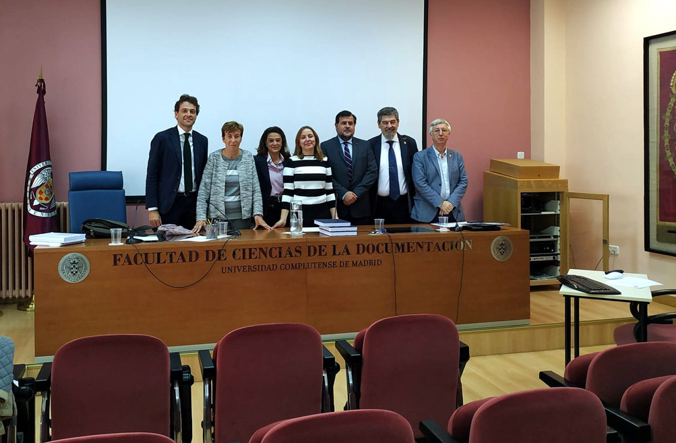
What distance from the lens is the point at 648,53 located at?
561 cm

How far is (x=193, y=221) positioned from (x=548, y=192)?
3.53 m

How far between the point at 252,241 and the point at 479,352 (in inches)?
71.5

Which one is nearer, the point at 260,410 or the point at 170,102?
the point at 260,410

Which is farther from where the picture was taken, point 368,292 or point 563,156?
point 563,156

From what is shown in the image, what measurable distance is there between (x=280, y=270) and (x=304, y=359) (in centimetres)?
185

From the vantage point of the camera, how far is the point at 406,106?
6531mm

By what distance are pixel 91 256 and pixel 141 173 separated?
86.1 inches

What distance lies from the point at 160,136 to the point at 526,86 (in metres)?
4.19

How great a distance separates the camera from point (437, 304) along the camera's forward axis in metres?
4.40

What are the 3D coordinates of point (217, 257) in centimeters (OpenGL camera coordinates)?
(-77, -23, -397)

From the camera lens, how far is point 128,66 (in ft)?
18.8

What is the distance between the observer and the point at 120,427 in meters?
2.14

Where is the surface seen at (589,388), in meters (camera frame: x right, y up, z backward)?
(0.79, -0.52, -1.97)

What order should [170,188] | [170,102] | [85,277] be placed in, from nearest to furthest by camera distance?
[85,277]
[170,188]
[170,102]

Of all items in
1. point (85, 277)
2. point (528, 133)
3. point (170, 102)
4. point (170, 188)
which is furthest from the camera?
point (528, 133)

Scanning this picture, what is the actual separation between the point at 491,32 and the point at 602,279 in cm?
407

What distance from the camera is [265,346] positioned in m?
2.22

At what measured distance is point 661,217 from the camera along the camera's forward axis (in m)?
5.54

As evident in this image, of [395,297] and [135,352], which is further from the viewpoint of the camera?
[395,297]

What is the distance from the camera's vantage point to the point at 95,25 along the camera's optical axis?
18.5 ft

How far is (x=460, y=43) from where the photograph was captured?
264 inches

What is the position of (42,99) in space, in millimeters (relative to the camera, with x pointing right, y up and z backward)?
(-2542, 1050, -5265)
